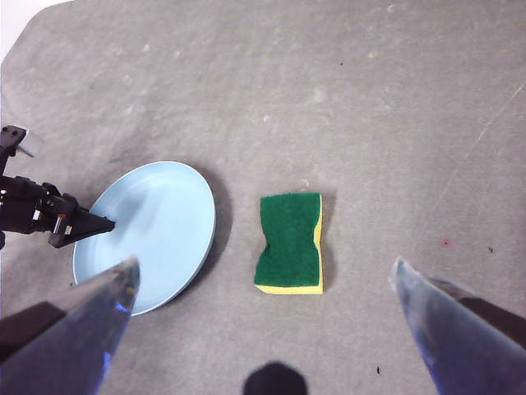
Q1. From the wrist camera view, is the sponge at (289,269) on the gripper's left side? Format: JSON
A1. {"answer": false}

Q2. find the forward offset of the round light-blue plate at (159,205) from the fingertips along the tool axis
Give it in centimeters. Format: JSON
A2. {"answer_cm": 33.5}

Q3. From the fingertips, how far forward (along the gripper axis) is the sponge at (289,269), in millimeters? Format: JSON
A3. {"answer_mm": 192}

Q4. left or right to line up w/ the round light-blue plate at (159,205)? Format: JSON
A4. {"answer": "left"}

